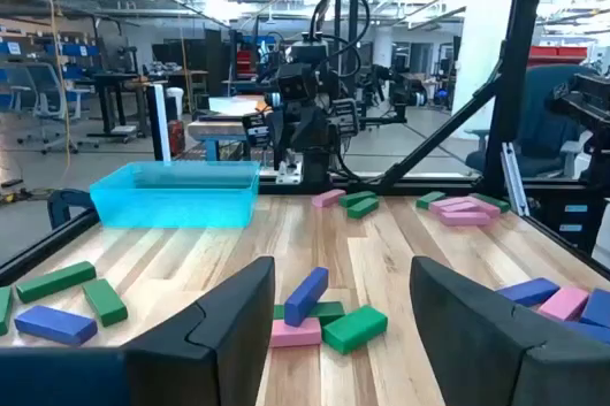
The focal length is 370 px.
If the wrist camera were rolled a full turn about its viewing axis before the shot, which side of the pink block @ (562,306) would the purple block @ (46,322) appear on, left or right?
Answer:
left
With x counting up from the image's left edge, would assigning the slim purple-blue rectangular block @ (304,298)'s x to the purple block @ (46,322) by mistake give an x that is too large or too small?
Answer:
too large
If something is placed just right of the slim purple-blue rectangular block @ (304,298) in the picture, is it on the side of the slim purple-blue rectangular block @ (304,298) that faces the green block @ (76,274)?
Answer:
no
